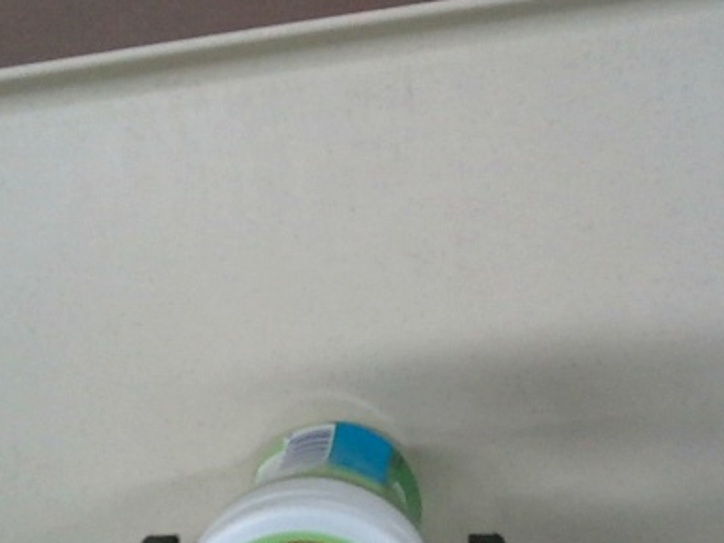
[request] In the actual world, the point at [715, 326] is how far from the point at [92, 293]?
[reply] 18.6 cm.
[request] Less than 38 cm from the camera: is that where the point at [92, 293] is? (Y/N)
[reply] Y.
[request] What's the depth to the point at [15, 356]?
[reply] 21.8 cm.
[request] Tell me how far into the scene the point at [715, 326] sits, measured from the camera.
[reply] 21.1 cm.
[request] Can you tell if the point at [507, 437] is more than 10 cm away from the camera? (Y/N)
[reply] Y.
